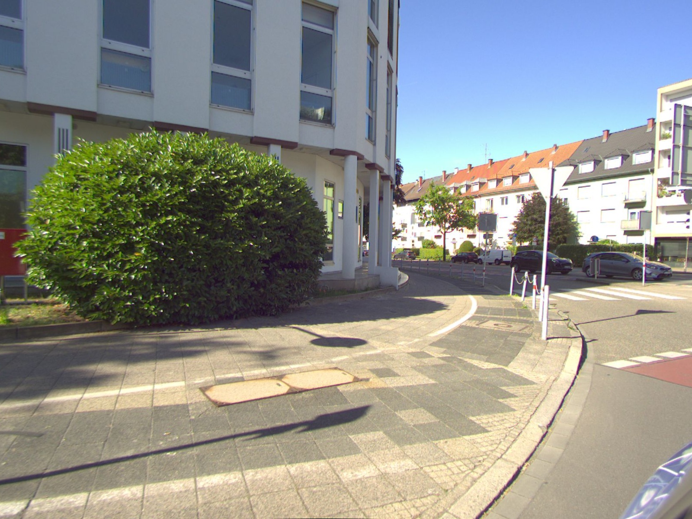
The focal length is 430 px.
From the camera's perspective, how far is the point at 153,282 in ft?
21.2

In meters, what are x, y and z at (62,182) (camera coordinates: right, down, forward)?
(-4.55, -1.19, 6.67)

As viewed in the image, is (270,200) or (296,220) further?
(296,220)

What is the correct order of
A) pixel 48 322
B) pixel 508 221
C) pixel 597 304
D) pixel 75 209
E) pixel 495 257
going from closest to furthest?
1. pixel 48 322
2. pixel 75 209
3. pixel 597 304
4. pixel 495 257
5. pixel 508 221

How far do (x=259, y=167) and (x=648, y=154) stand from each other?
54.0 meters

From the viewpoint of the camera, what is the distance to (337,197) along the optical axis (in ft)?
48.5

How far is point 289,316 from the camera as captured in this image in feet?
26.3

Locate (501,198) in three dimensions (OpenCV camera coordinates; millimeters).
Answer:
(23833, -9079, 67094)

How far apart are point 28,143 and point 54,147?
1.33m

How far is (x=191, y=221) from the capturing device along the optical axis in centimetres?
667

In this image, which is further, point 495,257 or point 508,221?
point 508,221

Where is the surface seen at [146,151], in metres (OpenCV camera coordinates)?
(-3.43, -1.78, 7.22)

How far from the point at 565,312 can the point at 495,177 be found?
62328 millimetres

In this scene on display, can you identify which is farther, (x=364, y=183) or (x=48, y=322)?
(x=364, y=183)

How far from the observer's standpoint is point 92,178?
6.34 metres

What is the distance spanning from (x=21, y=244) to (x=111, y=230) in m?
1.80

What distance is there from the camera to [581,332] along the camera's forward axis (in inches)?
309

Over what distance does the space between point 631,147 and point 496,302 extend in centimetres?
5169

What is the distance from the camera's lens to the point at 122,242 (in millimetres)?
6310

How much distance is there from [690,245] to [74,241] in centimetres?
5849

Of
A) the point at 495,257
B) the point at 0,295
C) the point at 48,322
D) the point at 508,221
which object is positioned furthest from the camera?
the point at 508,221

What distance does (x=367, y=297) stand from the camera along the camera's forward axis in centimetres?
1176

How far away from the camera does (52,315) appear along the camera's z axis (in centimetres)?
635
